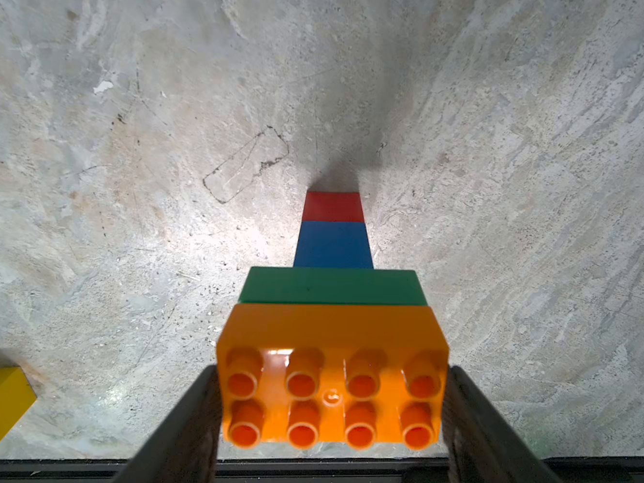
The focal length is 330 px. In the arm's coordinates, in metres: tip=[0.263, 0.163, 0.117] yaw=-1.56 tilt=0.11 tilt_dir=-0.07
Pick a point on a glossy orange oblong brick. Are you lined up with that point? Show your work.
Glossy orange oblong brick: at (345, 368)
Spot straight below the gripper: (332, 386)
Gap right in the picture ≈ 0.003 m
Gap up in the picture ≈ 0.010 m
Picture right, in the arm's axes = (cos(yaw), sin(yaw)) = (cos(-1.56), sin(-1.56)) = (0.011, -1.000)
Picture up, in the arm's axes = (-sin(yaw), cos(yaw)) = (1.000, 0.011)
Move = gap right * picture right + gap up * picture up = 0.003 * (0.011, -1.000) + 0.010 * (1.000, 0.011) = (0.010, -0.003) m
Target = tip + move = (0.263, 0.163) + (0.010, -0.003) = (0.273, 0.160) m
Length of the move = sqrt(0.010^2 + (-0.003)^2) = 0.010 m
Lined up (within 0.02 m)? 0.010 < 0.02, so yes
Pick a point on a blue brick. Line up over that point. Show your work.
Blue brick: at (332, 245)
Spot straight below the gripper: (332, 386)
Gap right in the picture ≈ 0.001 m
Gap up in the picture ≈ 0.009 m
Picture right, in the arm's axes = (cos(yaw), sin(yaw)) = (cos(-1.56), sin(-1.56)) = (0.011, -1.000)
Picture up, in the arm's axes = (-sin(yaw), cos(yaw)) = (1.000, 0.011)
Move = gap right * picture right + gap up * picture up = 0.001 * (0.011, -1.000) + 0.009 * (1.000, 0.011) = (0.009, -0.001) m
Target = tip + move = (0.263, 0.163) + (0.009, -0.001) = (0.272, 0.162) m
Length of the move = sqrt(0.009^2 + (-0.001)^2) = 0.009 m
Already lined up (within 0.02 m)? 0.009 < 0.02, so yes
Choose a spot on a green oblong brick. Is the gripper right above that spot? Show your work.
Green oblong brick: at (287, 285)
Spot straight below the gripper: (332, 386)
Gap right in the picture ≈ -0.015 m
Gap up in the picture ≈ 0.017 m
Picture right, in the arm's axes = (cos(yaw), sin(yaw)) = (cos(-1.56), sin(-1.56)) = (0.011, -1.000)
Picture up, in the arm's axes = (-sin(yaw), cos(yaw)) = (1.000, 0.011)
Move = gap right * picture right + gap up * picture up = -0.015 * (0.011, -1.000) + 0.017 * (1.000, 0.011) = (0.017, 0.015) m
Target = tip + move = (0.263, 0.163) + (0.017, 0.015) = (0.280, 0.178) m
Length of the move = sqrt(0.017^2 + 0.015^2) = 0.023 m
Lined up (within 0.02 m)? 0.023 >= 0.02, so no
